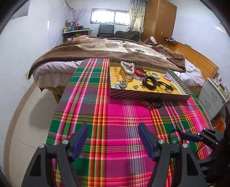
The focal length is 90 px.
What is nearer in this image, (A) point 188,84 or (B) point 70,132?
(B) point 70,132

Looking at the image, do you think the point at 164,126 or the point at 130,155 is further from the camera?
the point at 164,126

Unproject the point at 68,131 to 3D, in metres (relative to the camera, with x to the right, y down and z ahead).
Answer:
(-0.096, 0.066, 0.159)

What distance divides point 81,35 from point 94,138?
2554 mm

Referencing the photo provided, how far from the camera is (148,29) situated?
63.19 inches

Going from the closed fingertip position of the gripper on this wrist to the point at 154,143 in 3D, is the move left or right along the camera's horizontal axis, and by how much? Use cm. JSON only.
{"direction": "right", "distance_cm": 3.9}

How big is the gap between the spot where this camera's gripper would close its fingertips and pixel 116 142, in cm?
5.5

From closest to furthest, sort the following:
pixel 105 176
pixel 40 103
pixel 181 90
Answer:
pixel 105 176 < pixel 181 90 < pixel 40 103

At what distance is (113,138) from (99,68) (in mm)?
301

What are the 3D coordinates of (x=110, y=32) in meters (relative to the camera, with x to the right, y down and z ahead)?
(-0.097, -1.924, 1.951)

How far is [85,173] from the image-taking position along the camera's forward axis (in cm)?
10.8

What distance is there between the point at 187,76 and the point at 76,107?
3.362 ft

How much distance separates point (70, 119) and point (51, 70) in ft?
1.46

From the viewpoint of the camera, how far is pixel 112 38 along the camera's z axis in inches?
56.43

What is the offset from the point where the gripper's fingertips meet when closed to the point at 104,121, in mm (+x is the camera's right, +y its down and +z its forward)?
(-20, 12, 59)

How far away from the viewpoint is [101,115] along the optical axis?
0.20 metres

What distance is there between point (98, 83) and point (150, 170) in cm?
28.1

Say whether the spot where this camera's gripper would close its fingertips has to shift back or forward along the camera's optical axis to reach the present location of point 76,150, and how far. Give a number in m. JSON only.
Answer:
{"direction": "back", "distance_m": 0.062}

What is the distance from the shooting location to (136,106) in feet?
0.76

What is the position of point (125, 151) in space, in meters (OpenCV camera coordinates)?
(0.021, 0.095, 0.148)

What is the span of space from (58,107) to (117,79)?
21.4cm

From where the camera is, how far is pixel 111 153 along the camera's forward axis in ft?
0.46

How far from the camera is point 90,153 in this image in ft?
0.45

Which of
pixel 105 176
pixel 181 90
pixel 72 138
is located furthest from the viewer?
pixel 181 90

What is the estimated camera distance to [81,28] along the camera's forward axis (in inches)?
67.10

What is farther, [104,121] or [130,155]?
[104,121]

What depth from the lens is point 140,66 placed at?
0.41m
